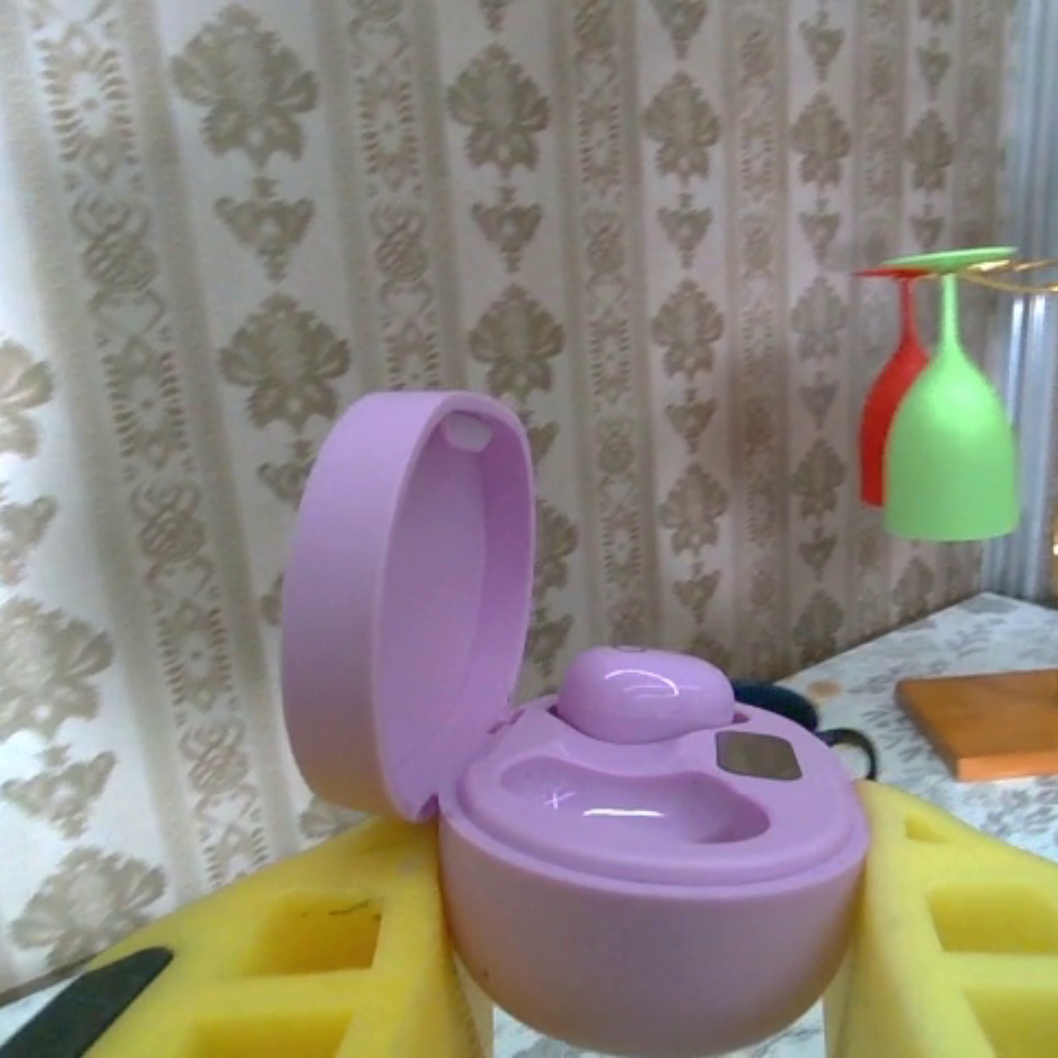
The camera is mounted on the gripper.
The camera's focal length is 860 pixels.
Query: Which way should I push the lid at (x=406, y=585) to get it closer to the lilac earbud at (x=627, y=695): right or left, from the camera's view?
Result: Right
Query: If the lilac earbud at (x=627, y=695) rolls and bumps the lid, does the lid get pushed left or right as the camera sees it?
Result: Left
